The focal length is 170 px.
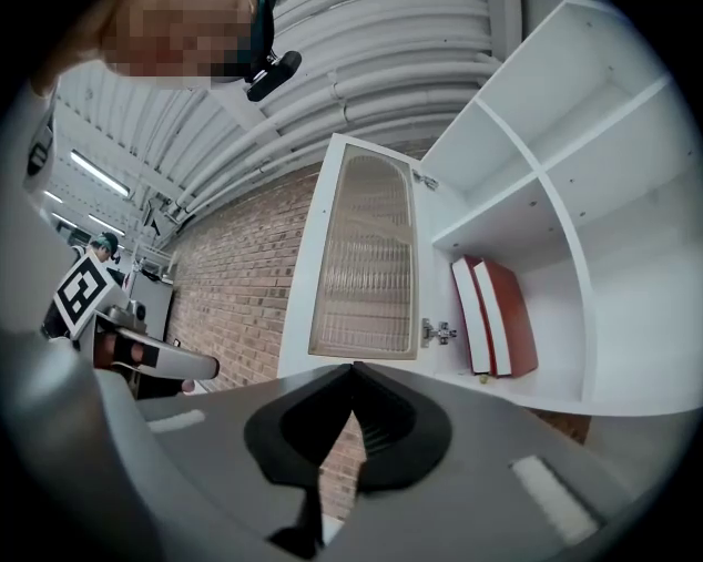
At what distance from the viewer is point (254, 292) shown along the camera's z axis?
3.048 feet

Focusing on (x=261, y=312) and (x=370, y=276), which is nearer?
(x=370, y=276)

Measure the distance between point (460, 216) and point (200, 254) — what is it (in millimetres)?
2284

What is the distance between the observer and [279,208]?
1.097 meters

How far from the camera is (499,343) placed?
0.804ft

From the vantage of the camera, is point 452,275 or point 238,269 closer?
point 452,275

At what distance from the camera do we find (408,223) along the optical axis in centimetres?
38.7

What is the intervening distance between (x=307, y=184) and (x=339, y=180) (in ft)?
2.879

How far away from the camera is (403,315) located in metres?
0.322

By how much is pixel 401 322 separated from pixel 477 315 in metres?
0.165

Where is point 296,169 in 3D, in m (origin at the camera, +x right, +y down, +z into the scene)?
(-0.465, -0.948, 1.218)

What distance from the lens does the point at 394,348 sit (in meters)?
0.301

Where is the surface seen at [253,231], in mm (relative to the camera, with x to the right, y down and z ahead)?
(-749, -380, 1139)

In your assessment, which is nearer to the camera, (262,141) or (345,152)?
(345,152)

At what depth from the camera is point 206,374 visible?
12.6 centimetres

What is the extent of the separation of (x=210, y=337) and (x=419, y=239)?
146.3 cm

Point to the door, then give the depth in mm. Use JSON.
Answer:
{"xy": [368, 268], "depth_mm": 329}

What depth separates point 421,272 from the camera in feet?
1.180
